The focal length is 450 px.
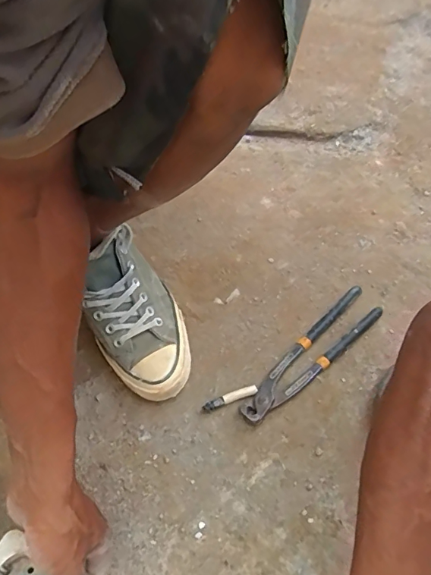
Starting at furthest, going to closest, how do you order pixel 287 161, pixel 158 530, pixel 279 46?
1. pixel 287 161
2. pixel 158 530
3. pixel 279 46

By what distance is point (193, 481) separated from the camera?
485mm

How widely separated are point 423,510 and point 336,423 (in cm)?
25.9

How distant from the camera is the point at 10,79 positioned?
200 mm

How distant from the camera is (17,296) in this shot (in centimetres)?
31.0

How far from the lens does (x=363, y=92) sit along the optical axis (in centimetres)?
78.1

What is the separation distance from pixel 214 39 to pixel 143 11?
3.9 centimetres

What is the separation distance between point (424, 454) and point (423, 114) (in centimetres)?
71.2

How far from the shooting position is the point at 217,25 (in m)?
0.186

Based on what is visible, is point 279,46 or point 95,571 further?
point 95,571

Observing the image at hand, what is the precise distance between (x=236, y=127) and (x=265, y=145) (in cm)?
49.6

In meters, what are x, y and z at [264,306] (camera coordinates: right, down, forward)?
(0.063, 0.025, 0.583)

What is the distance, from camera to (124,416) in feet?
1.681

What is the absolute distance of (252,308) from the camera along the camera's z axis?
58.1 cm

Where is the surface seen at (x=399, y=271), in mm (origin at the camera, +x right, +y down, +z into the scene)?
(251, -22, 615)

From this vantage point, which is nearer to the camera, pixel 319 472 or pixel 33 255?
pixel 33 255

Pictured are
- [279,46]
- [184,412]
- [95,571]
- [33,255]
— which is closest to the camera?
[279,46]

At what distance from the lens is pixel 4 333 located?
31.6cm

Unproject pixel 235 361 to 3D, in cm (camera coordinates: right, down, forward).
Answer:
(2.4, 8.9, 54.4)

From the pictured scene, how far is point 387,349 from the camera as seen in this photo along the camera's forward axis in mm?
562

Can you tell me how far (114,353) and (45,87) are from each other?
13.37 inches

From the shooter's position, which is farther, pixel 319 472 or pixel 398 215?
pixel 398 215

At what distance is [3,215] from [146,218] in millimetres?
353
